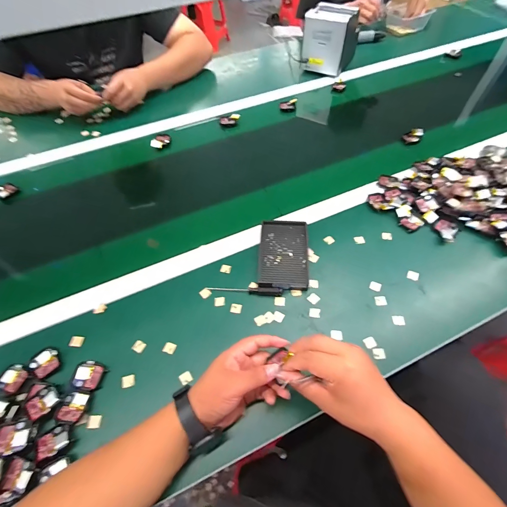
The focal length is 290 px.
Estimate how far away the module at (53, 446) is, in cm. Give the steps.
Opposite edges: (35, 456), (70, 430)
Real span across the line of sight ≈ 5.9 cm
Span in pixels = √((70 - 35)² + (456 - 430)²) = 44 px
Depth = focal length × real span / span in pixels = 290 × 5.9 / 44 = 38.9 cm
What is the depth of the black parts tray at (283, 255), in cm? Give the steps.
Opposite edges: (283, 221), (283, 290)
Real span across the line of sight ≈ 12.8 cm
Span in pixels = 290 - 221 = 69 px
Depth = focal length × real span / span in pixels = 290 × 12.8 / 69 = 53.8 cm
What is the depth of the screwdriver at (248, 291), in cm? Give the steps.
Opposite edges: (207, 290), (283, 292)
Real span across the line of sight ≈ 13.3 cm
Span in pixels = √((283 - 207)² + (292 - 290)²) = 76 px
Depth = focal length × real span / span in pixels = 290 × 13.3 / 76 = 50.8 cm
